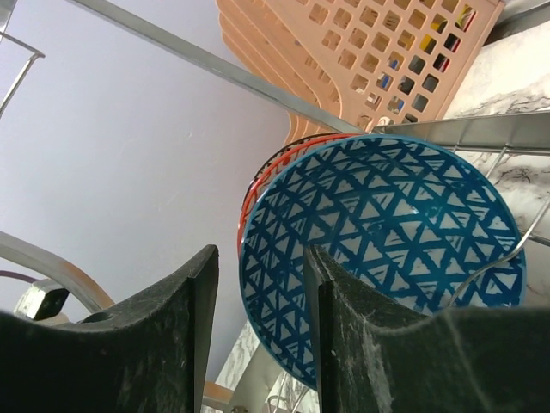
To get my fingers lined up with the blue triangle-patterned bowl at <387, 249>, which way and how far do I move sideways?
(a) left by 6.7 centimeters
(b) right by 6.7 centimeters

b

Along the gripper's axis, how far is the dish rack at <206, 64> ahead of the jaws?
(a) 42.7 centimeters
(b) 15.4 centimeters
(c) 25.7 centimeters
(d) 9.3 centimeters

b

Looking at this frame, should the TCP go left to align with the dish rack at <206, 64>?
(a) No
(b) Yes

b

If the end effector travels 3.6 centimeters straight along where it's pointed, does it stop short of the blue triangle-patterned bowl at <387, 249>?
(a) Yes
(b) No

b

